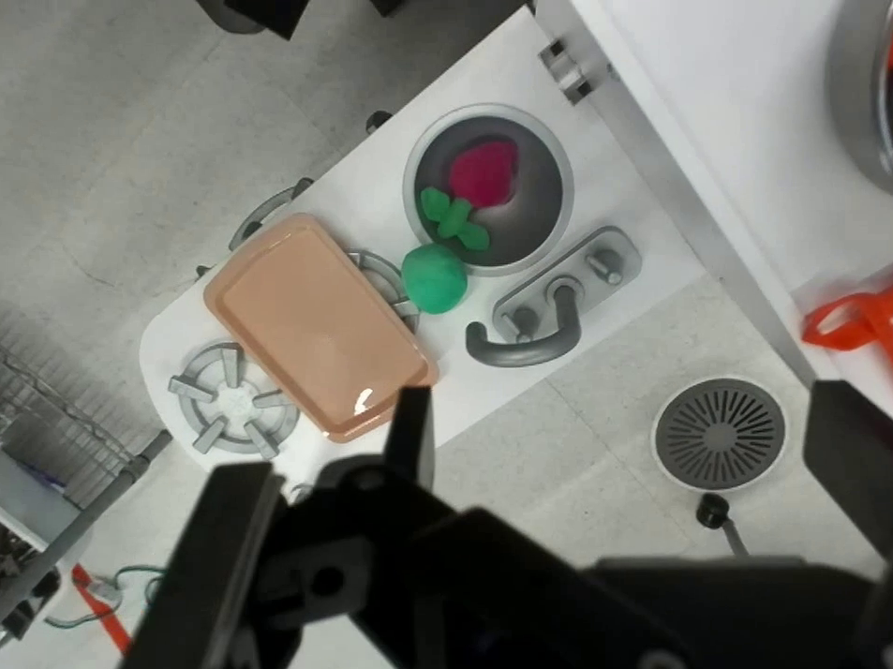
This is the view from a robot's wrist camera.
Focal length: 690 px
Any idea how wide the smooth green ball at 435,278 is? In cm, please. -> Close to 6.8 centimetres.
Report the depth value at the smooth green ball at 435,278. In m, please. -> Depth: 0.648 metres.
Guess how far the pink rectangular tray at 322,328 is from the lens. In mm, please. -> Its depth is about 697 millimetres.
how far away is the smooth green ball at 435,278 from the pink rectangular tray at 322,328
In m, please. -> I get 0.136 metres.
